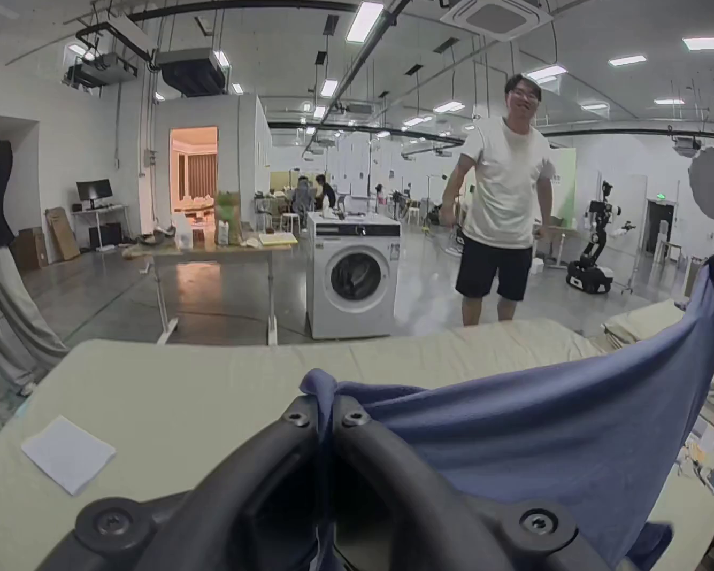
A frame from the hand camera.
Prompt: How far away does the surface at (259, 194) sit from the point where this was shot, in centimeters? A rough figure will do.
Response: 616 centimeters

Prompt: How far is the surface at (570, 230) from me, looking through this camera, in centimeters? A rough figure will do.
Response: 420 centimeters

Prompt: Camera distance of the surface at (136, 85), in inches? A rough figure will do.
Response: 159 inches

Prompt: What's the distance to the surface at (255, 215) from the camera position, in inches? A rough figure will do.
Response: 245 inches

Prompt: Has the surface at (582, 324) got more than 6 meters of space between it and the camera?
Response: No

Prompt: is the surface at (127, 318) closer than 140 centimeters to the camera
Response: No

